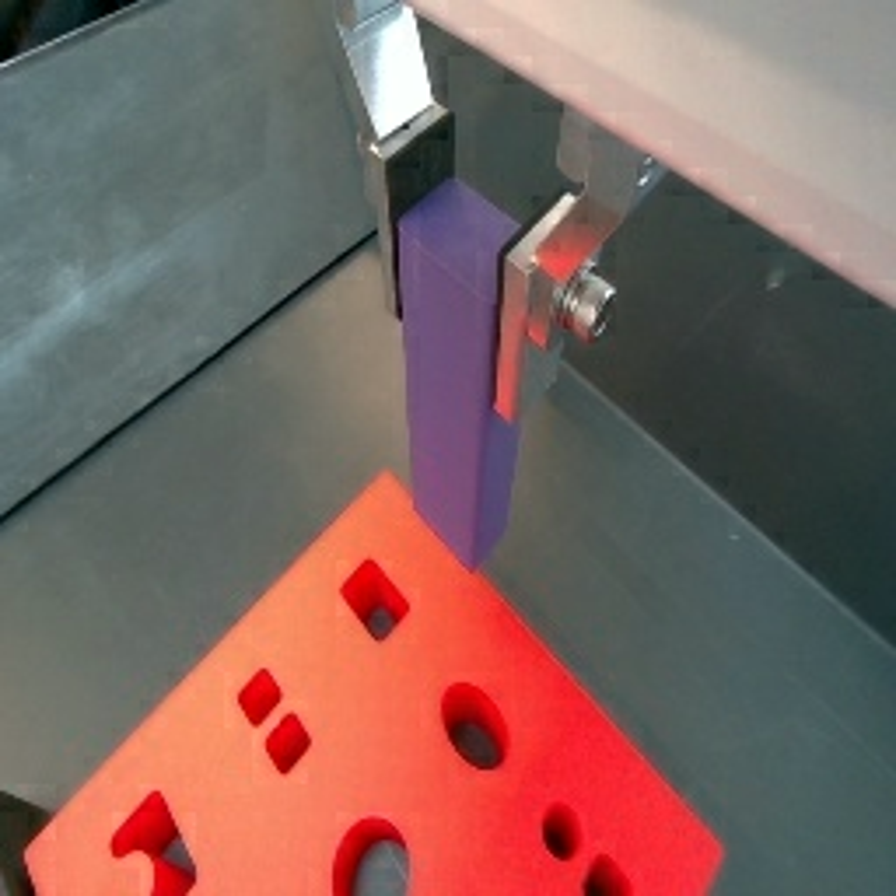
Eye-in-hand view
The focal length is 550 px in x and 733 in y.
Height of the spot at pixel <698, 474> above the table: 0 mm
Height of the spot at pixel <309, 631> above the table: 49 mm
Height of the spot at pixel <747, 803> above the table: 0 mm
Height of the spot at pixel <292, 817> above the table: 49 mm
